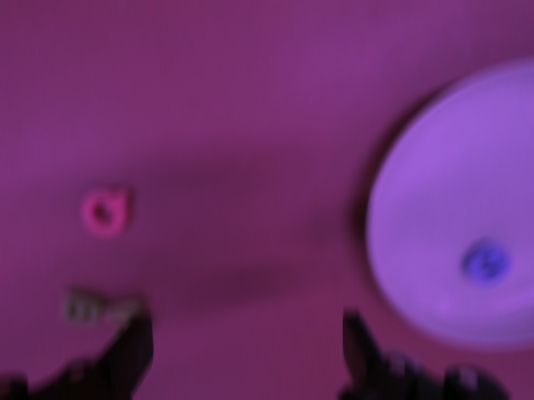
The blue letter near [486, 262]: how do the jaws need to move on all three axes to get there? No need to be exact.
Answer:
18 centimetres to the right, then 0 centimetres up, then 8 centimetres forward
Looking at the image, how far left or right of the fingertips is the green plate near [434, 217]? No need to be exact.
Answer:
13 centimetres to the right
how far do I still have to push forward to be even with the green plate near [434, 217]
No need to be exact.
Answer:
8 centimetres
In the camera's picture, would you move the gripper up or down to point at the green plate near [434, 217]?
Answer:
Up
